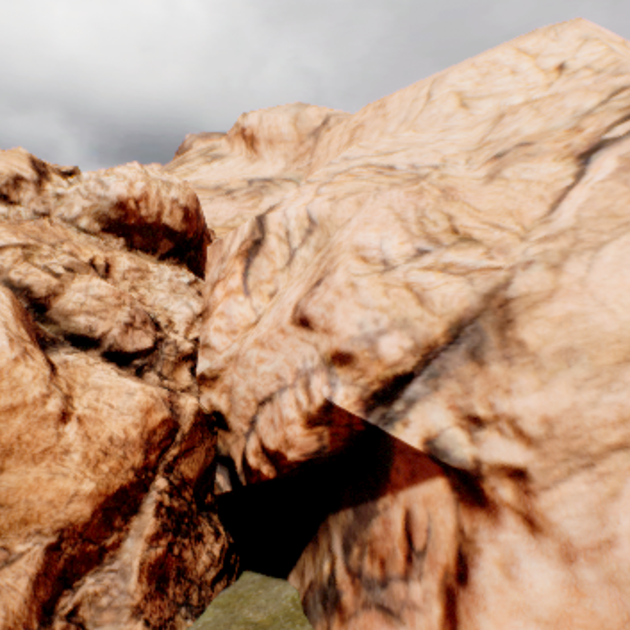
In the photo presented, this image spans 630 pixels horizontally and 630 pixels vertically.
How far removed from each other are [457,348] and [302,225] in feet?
15.8

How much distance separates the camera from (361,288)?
29.2ft

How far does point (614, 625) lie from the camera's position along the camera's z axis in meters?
5.26

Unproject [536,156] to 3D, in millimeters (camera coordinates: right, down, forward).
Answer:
(3533, -2523, 10489)

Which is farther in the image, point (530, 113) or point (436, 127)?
point (436, 127)

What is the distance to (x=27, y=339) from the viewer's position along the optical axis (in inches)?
343

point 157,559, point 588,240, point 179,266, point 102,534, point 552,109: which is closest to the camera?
point 588,240

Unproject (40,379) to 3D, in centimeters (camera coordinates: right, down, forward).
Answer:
(-443, 103, 860)

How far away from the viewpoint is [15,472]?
8455 millimetres

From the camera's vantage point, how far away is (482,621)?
637cm

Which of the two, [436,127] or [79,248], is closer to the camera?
[79,248]

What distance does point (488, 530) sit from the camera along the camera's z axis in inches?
262

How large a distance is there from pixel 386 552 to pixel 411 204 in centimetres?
586

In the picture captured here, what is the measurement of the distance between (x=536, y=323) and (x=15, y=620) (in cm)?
876

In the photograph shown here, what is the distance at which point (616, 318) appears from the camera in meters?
6.81

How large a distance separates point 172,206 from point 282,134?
18945 mm

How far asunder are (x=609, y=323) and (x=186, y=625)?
988cm

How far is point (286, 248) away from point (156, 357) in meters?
3.56

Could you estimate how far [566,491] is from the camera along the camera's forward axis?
6.11 metres

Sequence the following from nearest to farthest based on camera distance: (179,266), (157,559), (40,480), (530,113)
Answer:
(40,480) → (157,559) → (530,113) → (179,266)

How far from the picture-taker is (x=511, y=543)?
6.37 m

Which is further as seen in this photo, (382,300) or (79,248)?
(79,248)

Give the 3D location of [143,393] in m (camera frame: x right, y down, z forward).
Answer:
(-3.17, 1.45, 10.05)
